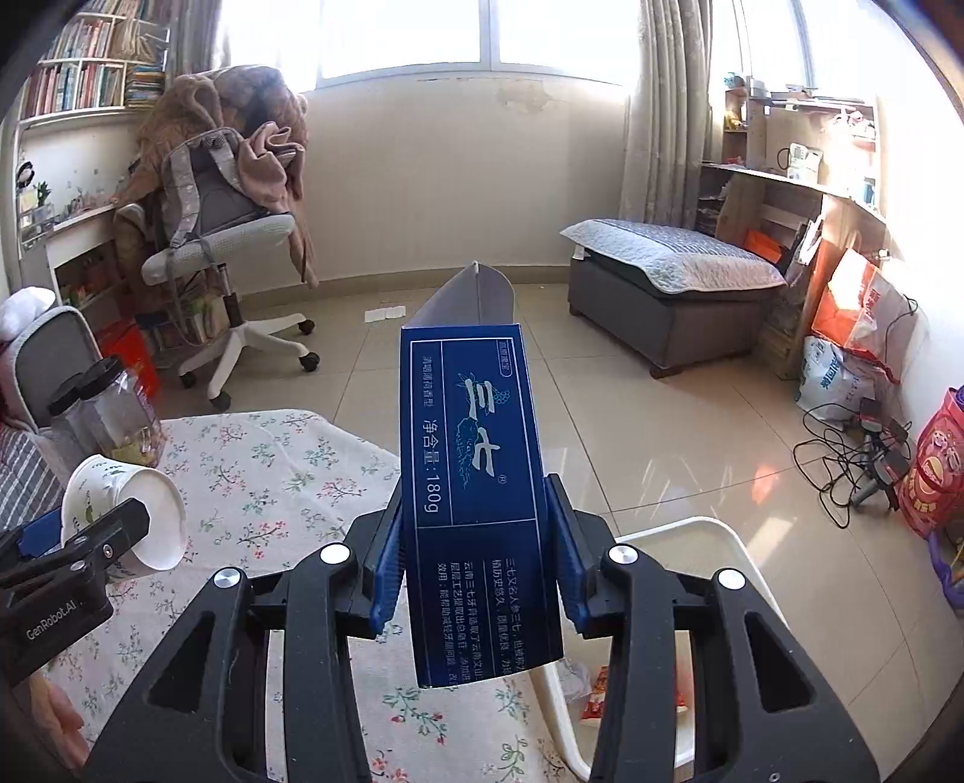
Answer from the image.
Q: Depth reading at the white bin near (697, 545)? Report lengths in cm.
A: Depth: 32.0 cm.
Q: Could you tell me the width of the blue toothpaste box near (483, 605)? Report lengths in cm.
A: Looks like 4.0 cm.
